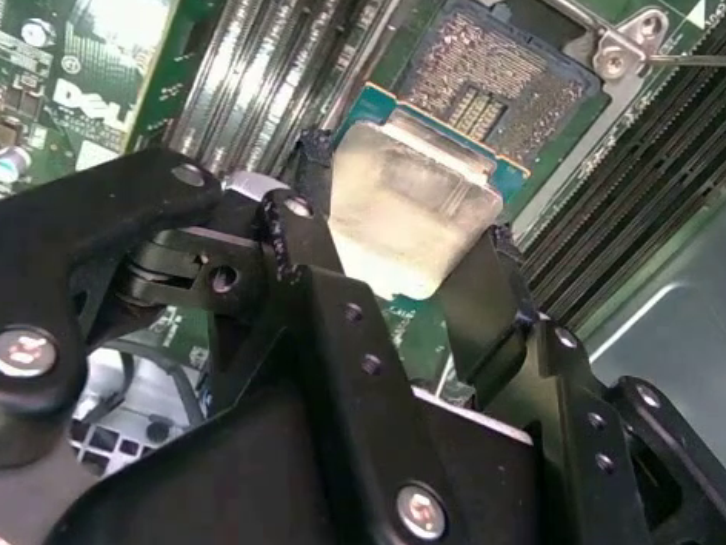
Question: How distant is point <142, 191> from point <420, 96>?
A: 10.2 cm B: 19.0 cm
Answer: A

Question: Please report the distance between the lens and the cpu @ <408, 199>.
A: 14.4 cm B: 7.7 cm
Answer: A

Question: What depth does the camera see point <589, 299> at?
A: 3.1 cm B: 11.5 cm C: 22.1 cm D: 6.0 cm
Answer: C

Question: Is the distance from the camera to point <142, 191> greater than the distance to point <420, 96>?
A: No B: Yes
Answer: A

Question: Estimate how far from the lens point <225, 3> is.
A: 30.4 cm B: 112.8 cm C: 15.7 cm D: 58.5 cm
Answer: C

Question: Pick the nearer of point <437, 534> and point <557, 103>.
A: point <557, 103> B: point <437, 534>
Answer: B

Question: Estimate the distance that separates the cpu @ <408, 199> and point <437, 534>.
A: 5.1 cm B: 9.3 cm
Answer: B

